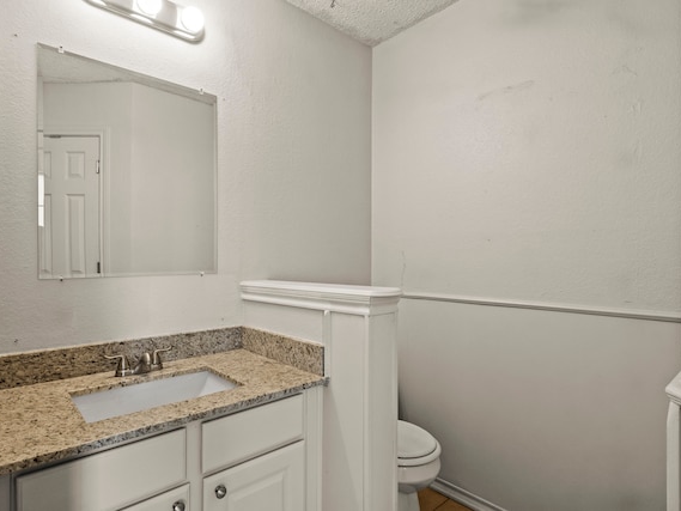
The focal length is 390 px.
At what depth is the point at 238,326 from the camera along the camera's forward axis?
5.63ft

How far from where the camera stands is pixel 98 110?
1.37 metres

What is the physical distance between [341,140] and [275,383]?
4.69ft

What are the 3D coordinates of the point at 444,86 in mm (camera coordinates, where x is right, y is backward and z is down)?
(537, -2025, -872)

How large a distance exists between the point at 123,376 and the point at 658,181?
2.00 m

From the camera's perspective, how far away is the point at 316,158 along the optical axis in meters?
2.07

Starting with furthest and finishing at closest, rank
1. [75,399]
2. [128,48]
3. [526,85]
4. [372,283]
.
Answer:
[372,283] > [526,85] > [128,48] > [75,399]

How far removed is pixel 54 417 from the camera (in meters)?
1.00

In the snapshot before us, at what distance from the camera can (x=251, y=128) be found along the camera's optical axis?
1.78 meters

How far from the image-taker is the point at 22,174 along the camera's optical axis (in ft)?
3.98

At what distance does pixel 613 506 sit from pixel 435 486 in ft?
2.60

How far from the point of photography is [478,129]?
1898 millimetres

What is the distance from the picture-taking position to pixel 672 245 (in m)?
1.38

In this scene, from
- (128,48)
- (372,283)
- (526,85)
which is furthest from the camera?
(372,283)

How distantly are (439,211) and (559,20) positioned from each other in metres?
0.94

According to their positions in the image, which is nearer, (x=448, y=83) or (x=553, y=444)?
(x=553, y=444)

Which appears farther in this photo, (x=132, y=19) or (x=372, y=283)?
(x=372, y=283)

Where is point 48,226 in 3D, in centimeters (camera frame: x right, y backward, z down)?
(-97, -126, -9)

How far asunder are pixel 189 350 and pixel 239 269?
396mm

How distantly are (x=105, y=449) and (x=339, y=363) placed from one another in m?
0.70

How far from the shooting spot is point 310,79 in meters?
2.04

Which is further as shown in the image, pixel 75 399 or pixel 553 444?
pixel 553 444

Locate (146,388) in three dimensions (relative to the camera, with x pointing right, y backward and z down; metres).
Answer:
(-0.67, -1.32, 0.46)
